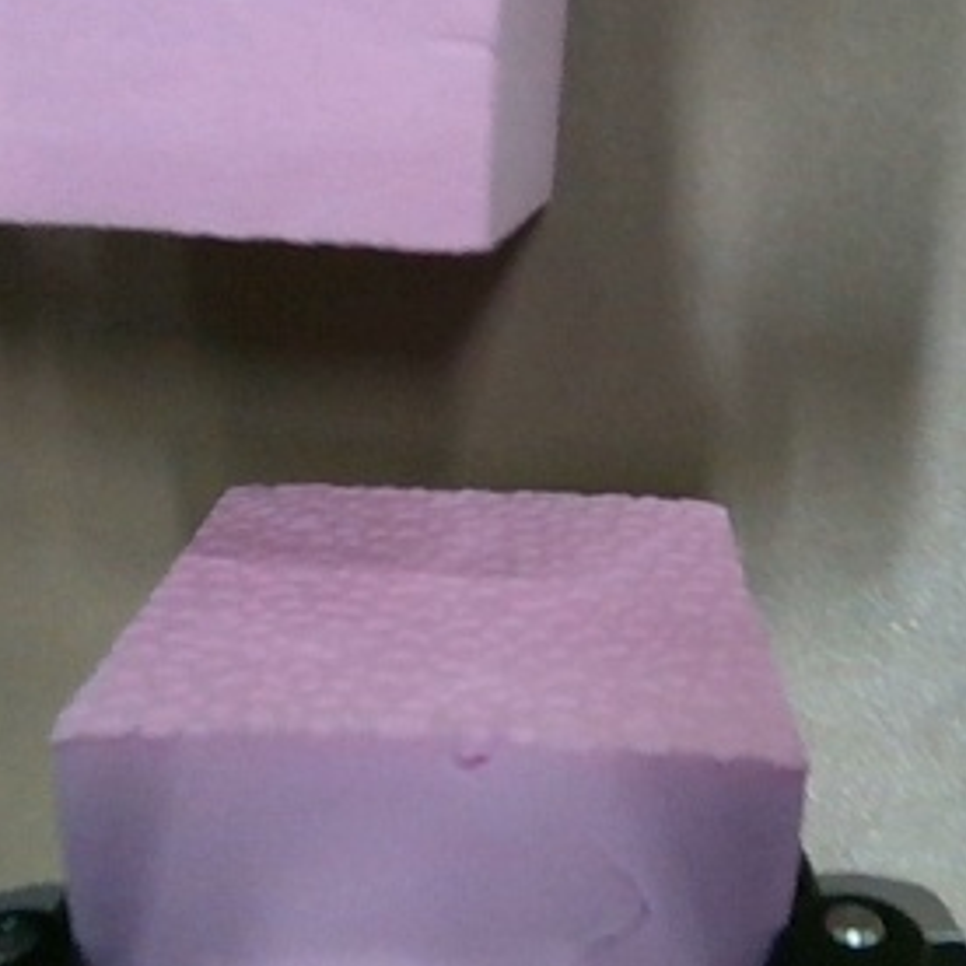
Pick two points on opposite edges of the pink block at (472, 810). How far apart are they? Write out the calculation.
Real size ≈ 6.0 cm
Edges: (61, 810), (799, 810)
Apparent size = 799 - 61 = 738 px
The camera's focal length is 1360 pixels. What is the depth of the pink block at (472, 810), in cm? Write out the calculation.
Distance = focal length · real size / apparent size = 1360 · 6.0 / 738 = 11.1 cm
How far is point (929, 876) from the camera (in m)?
0.181
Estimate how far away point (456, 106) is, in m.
0.108
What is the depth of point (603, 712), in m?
0.114
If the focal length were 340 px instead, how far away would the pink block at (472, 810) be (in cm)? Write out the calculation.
Distance = focal length · real size / apparent size = 340 · 6.0 / 738 = 2.8 cm
